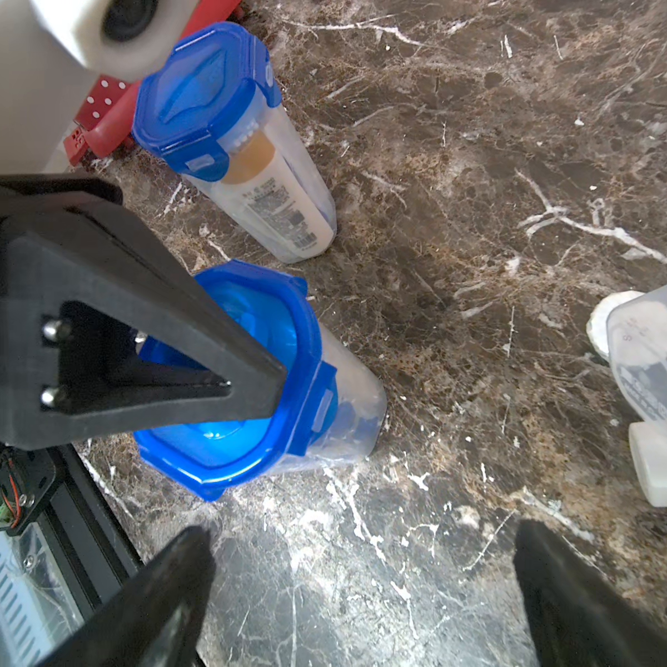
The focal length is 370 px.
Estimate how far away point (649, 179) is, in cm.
26.0
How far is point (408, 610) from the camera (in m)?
0.23
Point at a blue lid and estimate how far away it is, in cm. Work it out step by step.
Pixel: (195, 98)
Opposite edges: (161, 156), (254, 36)
Size in the image = sqrt((254 - 161)^2 + (156 - 36)^2) = 152 px
Actual size ≈ 8.2 cm
Depth = focal length * actual size / size in the image = 370 * 8.2 / 152 = 20.0 cm
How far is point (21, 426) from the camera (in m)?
0.11
